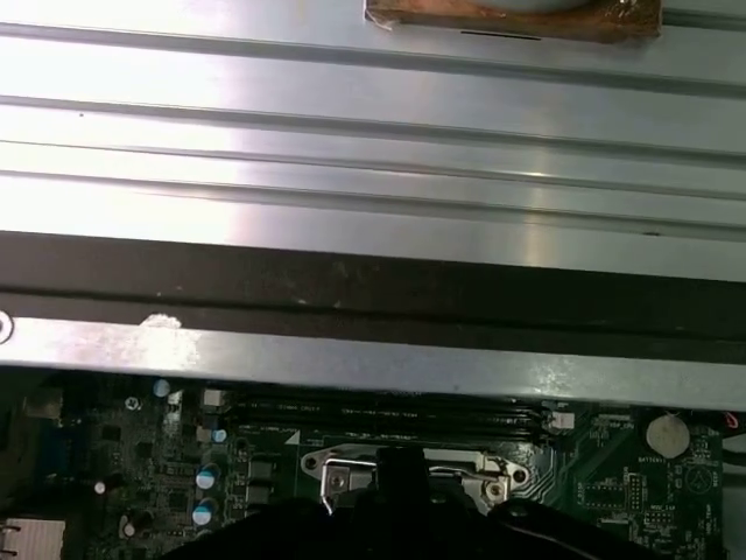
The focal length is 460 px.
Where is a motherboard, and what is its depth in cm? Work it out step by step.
Pixel: (159, 461)
Endpoints: (35, 466), (720, 466)
Apparent size = 720 - 35 = 685 px
True size: about 30.4 cm
Distance from the camera = focal length * true size / apparent size = 460 * 30.4 / 685 = 20.4 cm
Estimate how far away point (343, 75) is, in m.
0.244
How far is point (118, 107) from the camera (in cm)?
24.0
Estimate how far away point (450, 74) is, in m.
0.247
